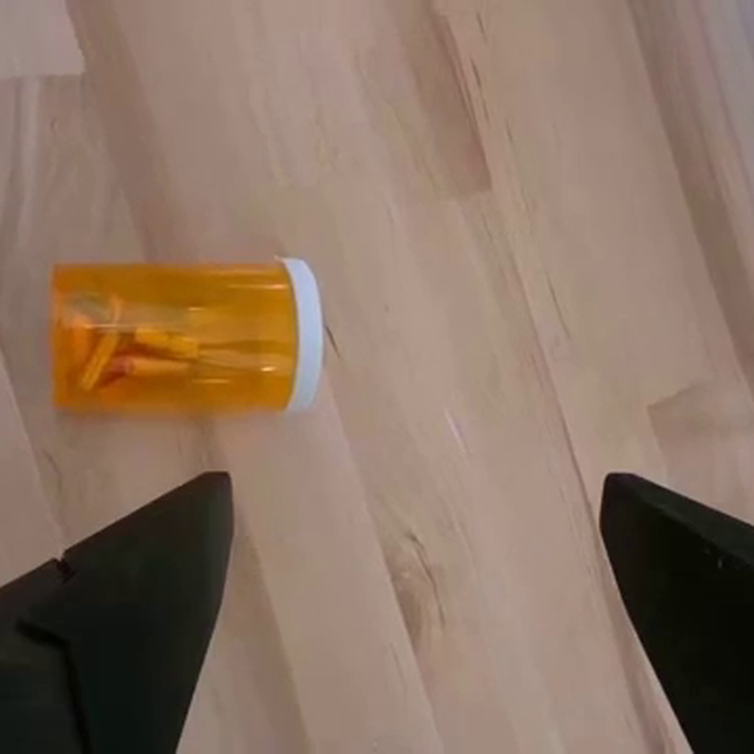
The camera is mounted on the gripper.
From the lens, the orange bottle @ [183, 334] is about 18.3 centimetres away.
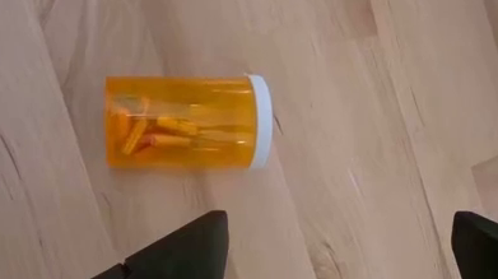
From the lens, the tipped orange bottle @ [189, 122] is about 18.1 centimetres away.
